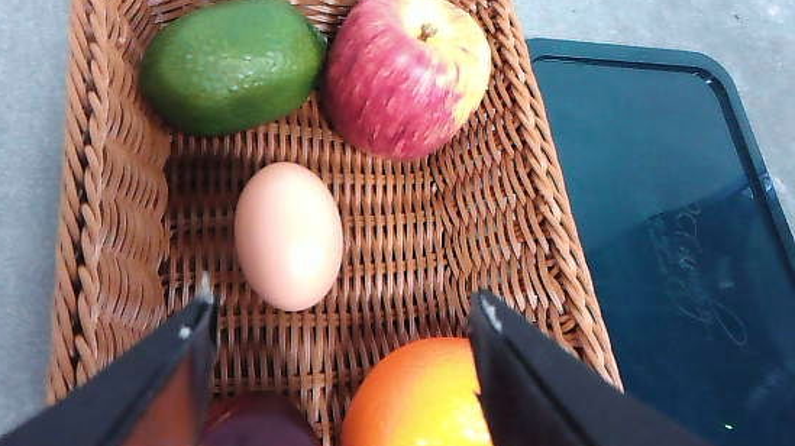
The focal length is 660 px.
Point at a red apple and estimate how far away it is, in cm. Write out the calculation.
Location: (407, 68)
Opposite edges: (334, 39), (474, 109)
Size in the image = √((474 - 334)² + (109 - 39)²) = 157 px
Physical size ≈ 6.8 cm
Distance from the camera = focal length · physical size / size in the image = 660 · 6.8 / 157 = 28.6 cm
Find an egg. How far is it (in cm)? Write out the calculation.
Location: (288, 220)
Opposite edges: (288, 162), (288, 310)
Size in the image = 310 - 162 = 148 px
Physical size ≈ 5.9 cm
Distance from the camera = focal length · physical size / size in the image = 660 · 5.9 / 148 = 26.3 cm
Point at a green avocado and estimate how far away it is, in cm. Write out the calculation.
Location: (233, 64)
Opposite edges: (146, 94), (321, 35)
Size in the image = √((321 - 146)² + (94 - 35)²) = 185 px
Physical size ≈ 8.0 cm
Distance from the camera = focal length · physical size / size in the image = 660 · 8.0 / 185 = 28.5 cm
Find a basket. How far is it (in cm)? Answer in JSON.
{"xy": [465, 219], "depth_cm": 30.8}
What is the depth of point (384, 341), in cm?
28.6
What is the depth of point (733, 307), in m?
0.358
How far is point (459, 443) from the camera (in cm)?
21.6
